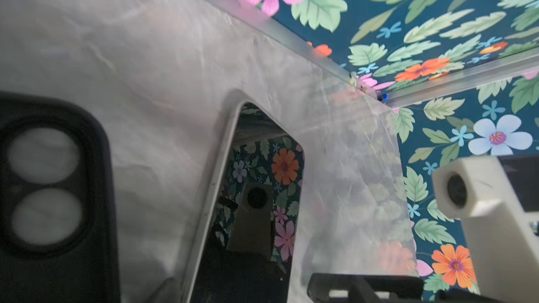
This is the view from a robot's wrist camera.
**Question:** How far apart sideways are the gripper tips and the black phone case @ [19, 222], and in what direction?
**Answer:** 72 mm left

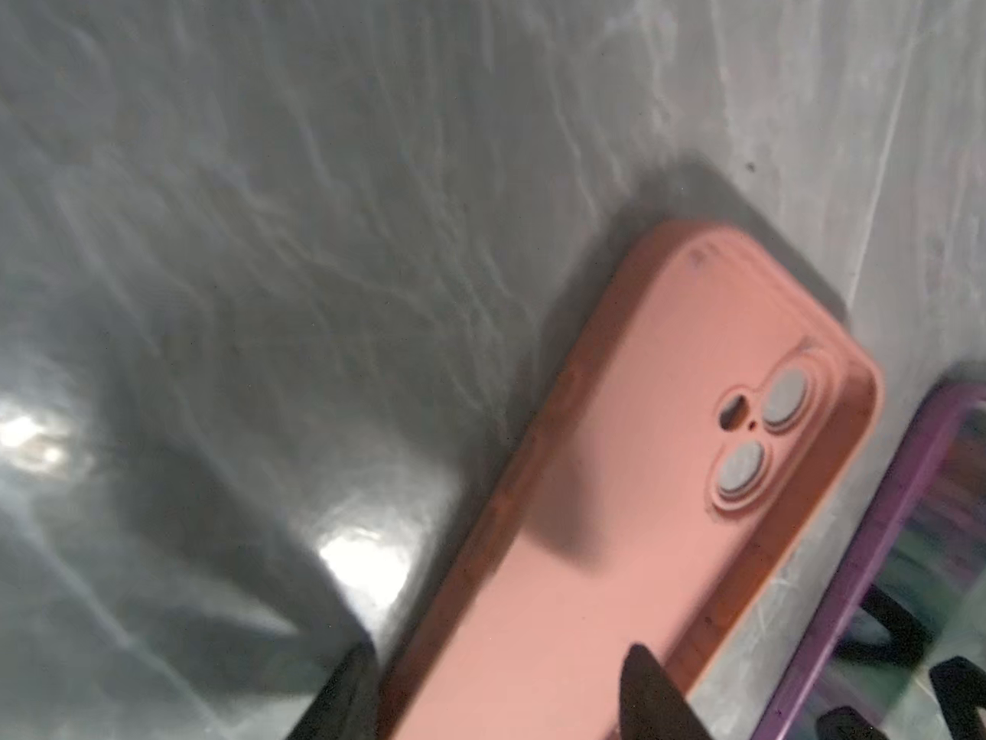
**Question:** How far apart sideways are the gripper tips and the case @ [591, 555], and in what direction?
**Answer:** 20 mm right

